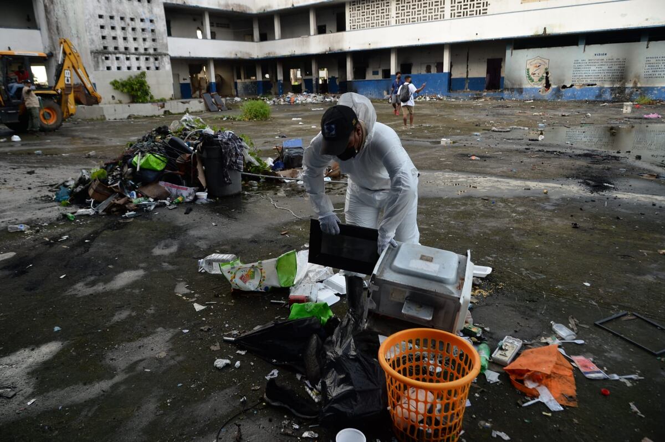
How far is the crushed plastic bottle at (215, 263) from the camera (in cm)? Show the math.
Edges: (199, 259), (237, 259)
Real size: about 37.3 cm
Size in the image = 237 - 199 = 38 px
Focal length: about 400 px
Distance = focal length * real size / size in the image = 400 * 37.3 / 38 = 392.6 cm
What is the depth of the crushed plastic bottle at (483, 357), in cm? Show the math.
Edges: (482, 342), (486, 370)
Real size: about 18.4 cm
Size in the image = sqrt((486 - 482)^2 + (370 - 342)^2) = 28 px
Distance = focal length * real size / size in the image = 400 * 18.4 / 28 = 262.9 cm
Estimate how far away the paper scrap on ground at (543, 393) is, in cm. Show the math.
Edges: (525, 380), (563, 409)
Real size: about 27.5 cm
Size in the image = sqrt((563 - 525)^2 + (409 - 380)^2) = 48 px
Distance = focal length * real size / size in the image = 400 * 27.5 / 48 = 229.2 cm
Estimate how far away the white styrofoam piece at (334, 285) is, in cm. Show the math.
Edges: (322, 282), (345, 282)
Real size: about 20.4 cm
Size in the image = 345 - 322 = 23 px
Distance = focal length * real size / size in the image = 400 * 20.4 / 23 = 354.8 cm
